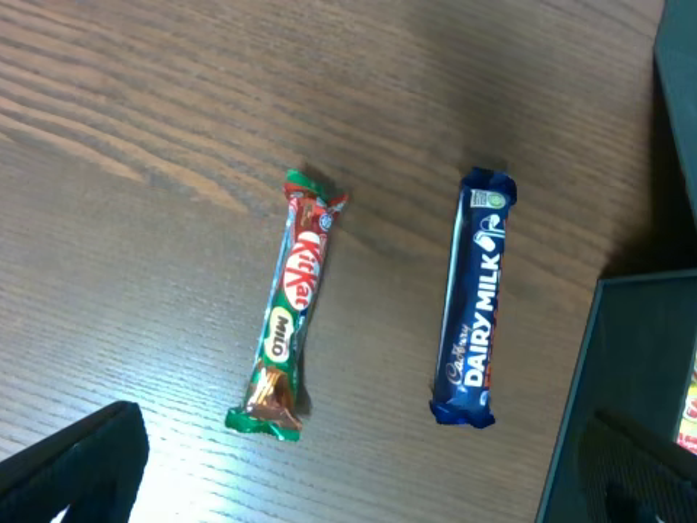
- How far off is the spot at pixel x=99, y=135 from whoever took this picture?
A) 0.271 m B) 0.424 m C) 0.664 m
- A) 0.271 m
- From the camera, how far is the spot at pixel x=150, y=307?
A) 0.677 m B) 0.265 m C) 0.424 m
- B) 0.265 m
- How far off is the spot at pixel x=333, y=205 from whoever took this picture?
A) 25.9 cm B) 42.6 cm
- A) 25.9 cm
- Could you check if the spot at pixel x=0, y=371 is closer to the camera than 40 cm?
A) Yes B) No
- A) Yes
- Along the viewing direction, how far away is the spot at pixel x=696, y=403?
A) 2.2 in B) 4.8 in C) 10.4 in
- C) 10.4 in
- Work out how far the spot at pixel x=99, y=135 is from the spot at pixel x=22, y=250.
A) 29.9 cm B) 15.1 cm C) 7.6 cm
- C) 7.6 cm
